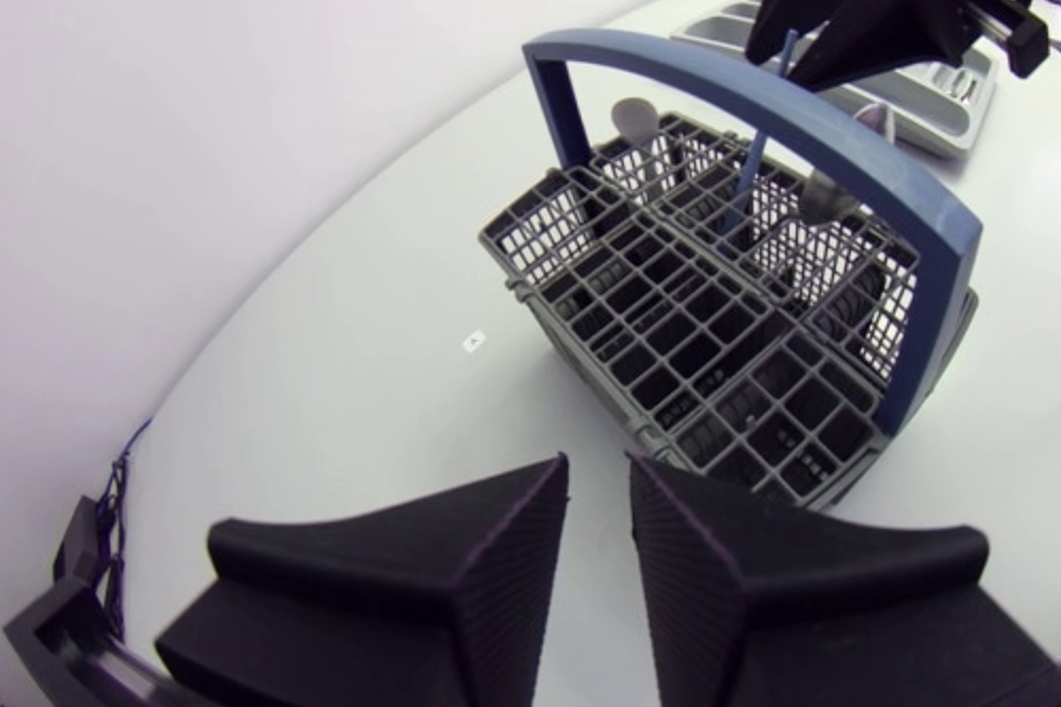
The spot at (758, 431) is 0.114m above the table.
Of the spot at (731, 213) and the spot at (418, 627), the spot at (731, 213) is lower.
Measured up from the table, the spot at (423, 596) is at 0.247m.
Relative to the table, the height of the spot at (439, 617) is 0.245m.
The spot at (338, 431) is 0.000m above the table.
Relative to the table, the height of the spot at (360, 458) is 0.000m.
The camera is 0.284m above the table.
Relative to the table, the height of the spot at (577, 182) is 0.119m.
